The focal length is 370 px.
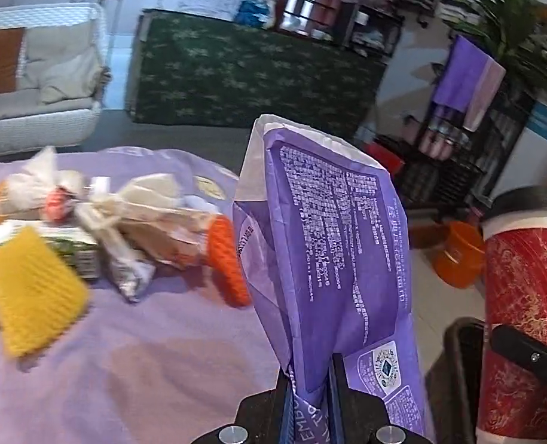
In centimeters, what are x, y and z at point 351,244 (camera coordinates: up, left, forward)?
(-0.8, -2.7, 12.6)

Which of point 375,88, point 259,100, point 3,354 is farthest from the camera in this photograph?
point 375,88

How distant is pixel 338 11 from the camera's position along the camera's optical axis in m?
2.710

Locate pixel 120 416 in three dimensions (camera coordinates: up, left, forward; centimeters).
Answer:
(-12.0, 10.3, 19.8)

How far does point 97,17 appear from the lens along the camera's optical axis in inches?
56.98

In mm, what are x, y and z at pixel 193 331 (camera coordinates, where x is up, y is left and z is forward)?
(-87, 67, 284)

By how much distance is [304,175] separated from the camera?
11.9 centimetres

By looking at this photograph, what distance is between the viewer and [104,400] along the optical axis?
206 millimetres

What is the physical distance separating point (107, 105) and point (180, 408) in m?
2.710

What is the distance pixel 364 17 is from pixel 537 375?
10.174 feet

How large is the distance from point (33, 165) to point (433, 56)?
2.894 meters

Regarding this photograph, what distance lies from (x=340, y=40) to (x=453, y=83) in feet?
5.258

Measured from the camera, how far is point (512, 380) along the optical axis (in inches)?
6.12

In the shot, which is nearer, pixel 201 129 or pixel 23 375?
pixel 23 375

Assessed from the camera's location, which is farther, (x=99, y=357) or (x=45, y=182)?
(x=45, y=182)

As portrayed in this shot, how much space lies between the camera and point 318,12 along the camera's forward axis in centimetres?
270.7

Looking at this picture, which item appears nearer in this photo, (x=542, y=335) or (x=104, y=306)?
(x=542, y=335)

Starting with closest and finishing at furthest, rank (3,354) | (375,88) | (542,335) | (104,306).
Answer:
(542,335) < (3,354) < (104,306) < (375,88)

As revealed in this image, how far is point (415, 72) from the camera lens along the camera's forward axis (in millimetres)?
2655

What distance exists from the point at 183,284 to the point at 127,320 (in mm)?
70

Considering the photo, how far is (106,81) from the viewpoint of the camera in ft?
4.206

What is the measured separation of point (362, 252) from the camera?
0.421ft

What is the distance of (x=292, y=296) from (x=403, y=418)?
0.234ft
